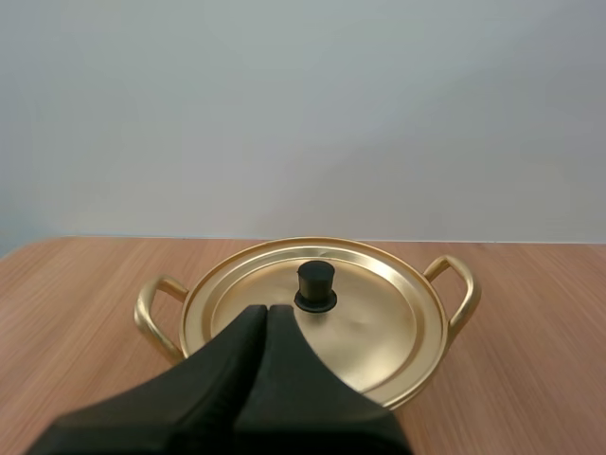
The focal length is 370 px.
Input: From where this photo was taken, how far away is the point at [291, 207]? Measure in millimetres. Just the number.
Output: 433
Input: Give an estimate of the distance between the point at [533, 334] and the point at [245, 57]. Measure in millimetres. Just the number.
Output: 358
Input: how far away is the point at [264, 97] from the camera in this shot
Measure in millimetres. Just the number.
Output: 368
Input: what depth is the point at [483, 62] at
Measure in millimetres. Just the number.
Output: 348
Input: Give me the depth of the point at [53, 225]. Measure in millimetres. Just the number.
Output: 450
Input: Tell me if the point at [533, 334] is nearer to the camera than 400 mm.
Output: yes
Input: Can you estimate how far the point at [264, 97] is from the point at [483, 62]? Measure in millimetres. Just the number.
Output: 213
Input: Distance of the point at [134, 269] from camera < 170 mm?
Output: no
